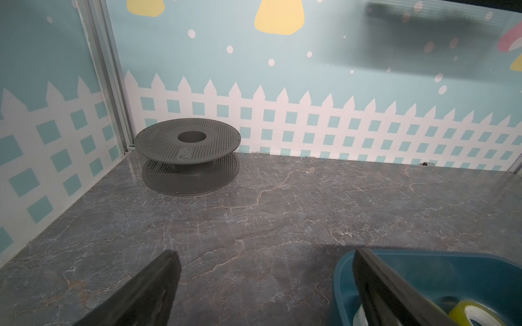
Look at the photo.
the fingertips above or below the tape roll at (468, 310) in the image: Above.
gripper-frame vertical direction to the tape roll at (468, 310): Down.
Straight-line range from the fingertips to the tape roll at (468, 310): 283mm.
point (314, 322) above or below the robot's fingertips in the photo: Below.
